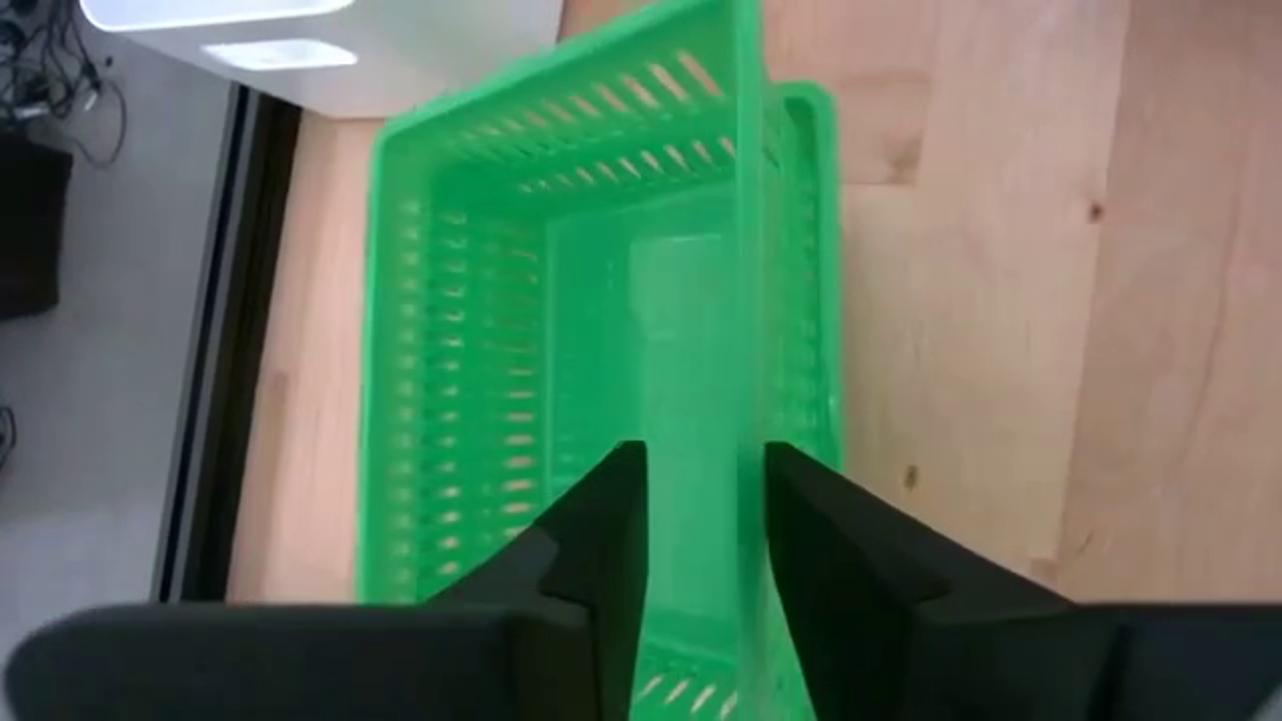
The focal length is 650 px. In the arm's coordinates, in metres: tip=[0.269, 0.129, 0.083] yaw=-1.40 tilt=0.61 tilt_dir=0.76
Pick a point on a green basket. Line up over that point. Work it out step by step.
Green basket: at (603, 307)
Going straight down, the gripper lands at: (794, 472)
Error right in the picture ≈ -0.051 m
Error up in the picture ≈ 0.050 m
Picture right, in the arm's axes = (cos(yaw), sin(yaw)) = (cos(-1.40), sin(-1.40)) = (0.170, -0.985)
Picture up, in the arm's axes = (-sin(yaw), cos(yaw)) = (0.985, 0.170)
Move = error right * picture right + error up * picture up = -0.051 * (0.170, -0.985) + 0.050 * (0.985, 0.170) = (0.041, 0.059) m
Goal = tip + move = (0.269, 0.129) + (0.041, 0.059) = (0.310, 0.188) m
Length of the move = sqrt(0.041^2 + 0.059^2) = 0.072 m
Already lined up (within 0.02 m)? 0.072 >= 0.02, so no
